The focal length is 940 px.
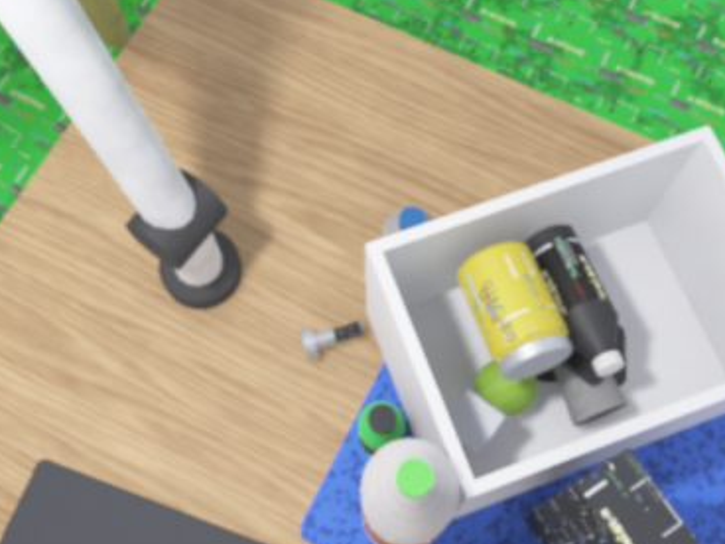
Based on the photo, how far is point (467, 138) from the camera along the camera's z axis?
3.989 ft

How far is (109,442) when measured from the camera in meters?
1.086

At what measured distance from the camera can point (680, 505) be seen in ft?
3.472

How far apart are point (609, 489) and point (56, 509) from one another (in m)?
0.610

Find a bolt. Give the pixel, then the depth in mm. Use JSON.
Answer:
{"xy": [328, 338], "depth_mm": 1097}

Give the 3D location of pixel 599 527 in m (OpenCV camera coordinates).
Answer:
(0.198, 0.212, 0.791)

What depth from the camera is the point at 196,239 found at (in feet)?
3.207

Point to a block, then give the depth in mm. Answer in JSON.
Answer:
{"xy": [479, 424], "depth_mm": 990}

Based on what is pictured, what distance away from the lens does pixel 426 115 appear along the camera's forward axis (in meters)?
1.228

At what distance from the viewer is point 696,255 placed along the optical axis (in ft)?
3.520

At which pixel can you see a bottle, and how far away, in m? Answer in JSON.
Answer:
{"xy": [578, 296], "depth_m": 0.996}

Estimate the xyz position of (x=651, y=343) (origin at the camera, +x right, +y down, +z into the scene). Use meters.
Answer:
(0.342, 0.085, 1.118)

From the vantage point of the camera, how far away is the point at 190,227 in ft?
3.172

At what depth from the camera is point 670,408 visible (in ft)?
2.865
